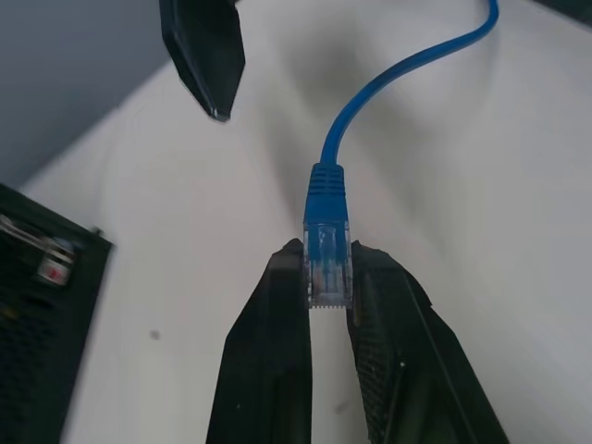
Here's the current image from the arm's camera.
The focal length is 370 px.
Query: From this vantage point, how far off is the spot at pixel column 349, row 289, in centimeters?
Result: About 8.3 cm.
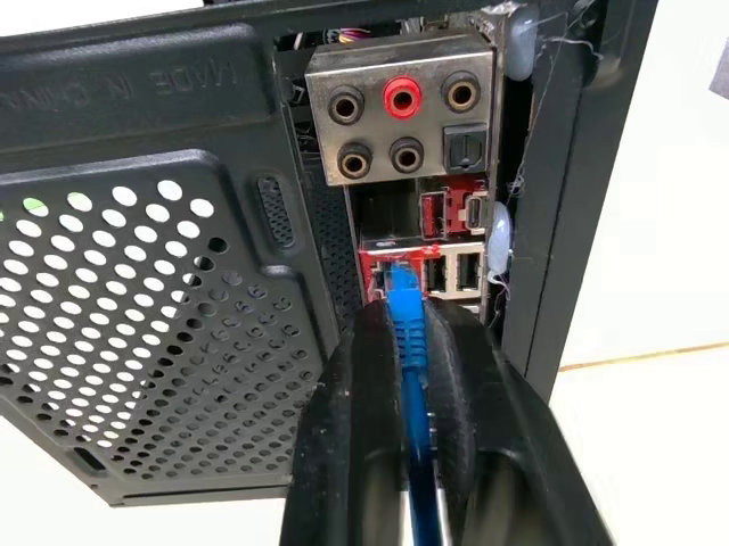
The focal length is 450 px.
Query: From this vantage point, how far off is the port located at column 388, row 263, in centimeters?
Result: About 12.4 cm.
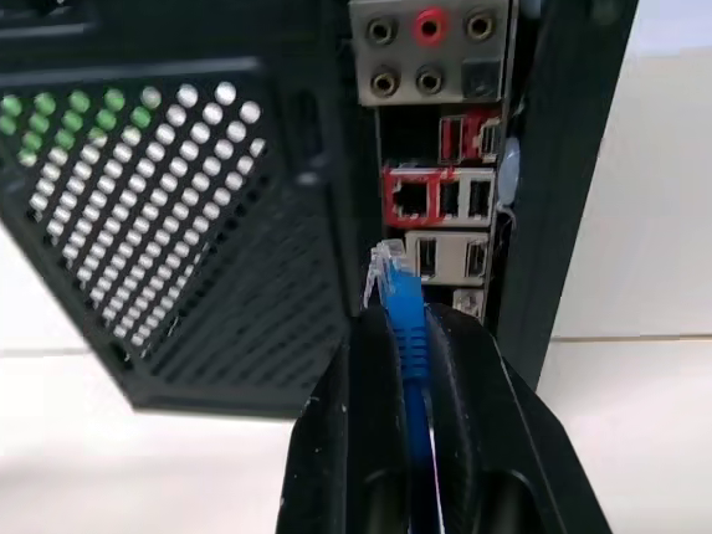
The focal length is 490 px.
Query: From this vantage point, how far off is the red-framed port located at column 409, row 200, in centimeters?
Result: About 15.6 cm.
